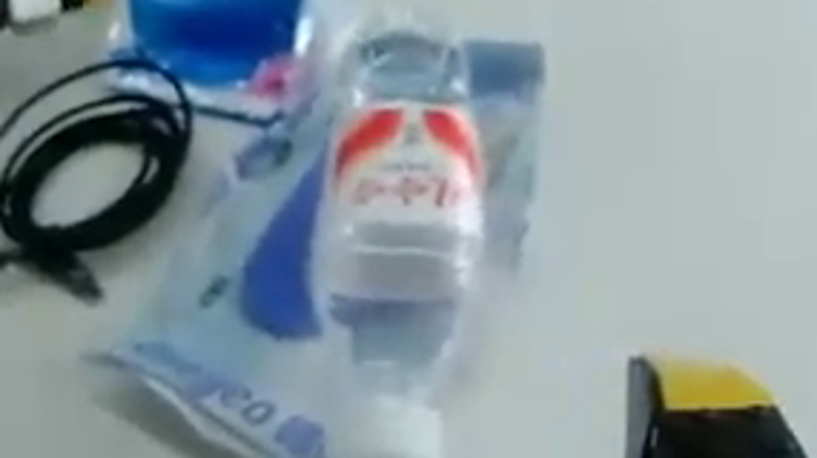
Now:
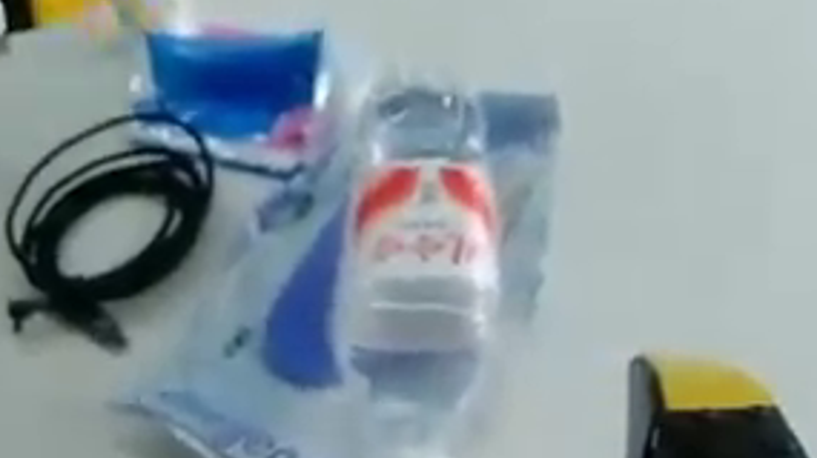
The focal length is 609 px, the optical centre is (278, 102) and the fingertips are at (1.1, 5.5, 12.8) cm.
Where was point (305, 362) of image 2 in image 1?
[283, 311]
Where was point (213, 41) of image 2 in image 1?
out of view
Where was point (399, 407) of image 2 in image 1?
[380, 357]
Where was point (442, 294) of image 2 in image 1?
[425, 238]
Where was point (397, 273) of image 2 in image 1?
[378, 216]
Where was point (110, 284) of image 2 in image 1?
[85, 233]
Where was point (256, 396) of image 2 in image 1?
[233, 347]
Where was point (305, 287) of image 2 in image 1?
[283, 235]
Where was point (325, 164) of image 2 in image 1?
[305, 111]
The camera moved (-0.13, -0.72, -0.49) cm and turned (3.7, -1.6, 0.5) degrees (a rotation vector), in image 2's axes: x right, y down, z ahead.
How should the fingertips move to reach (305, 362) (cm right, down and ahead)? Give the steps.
Same point in image 1: (283, 311)
Lens distortion: too large to triangulate
Depth by eye ≈ 21.3 cm
Right of the camera ≈ 1.0 cm
Down from the camera ≈ 9.7 cm
Offset = (right, down, depth) − fingertips = (1.0, 9.7, 21.3) − (1.1, 5.5, 12.8) = (-0.1, 4.2, 8.5) cm
Between the fingers? no
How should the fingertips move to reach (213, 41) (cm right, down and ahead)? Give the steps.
Same point in image 1: out of view, so can't triangulate
Depth by eye ≈ 35.6 cm
Right of the camera = (x − centre x) × depth ÷ focal length = (213 − 278) × 35.6 ÷ 609 = -3.8 cm
Down from the camera = (y − centre y) × depth ÷ focal length = (41 − 102) × 35.6 ÷ 609 = -3.6 cm
Offset = (right, down, depth) − fingertips = (-3.8, -3.6, 35.6) − (1.1, 5.5, 12.8) = (-4.9, -9.1, 22.8) cm
Between the fingers? no
